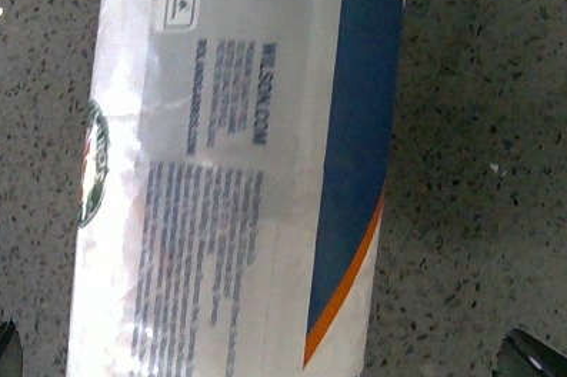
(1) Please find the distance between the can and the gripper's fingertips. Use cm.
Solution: 2.4 centimetres, roughly.
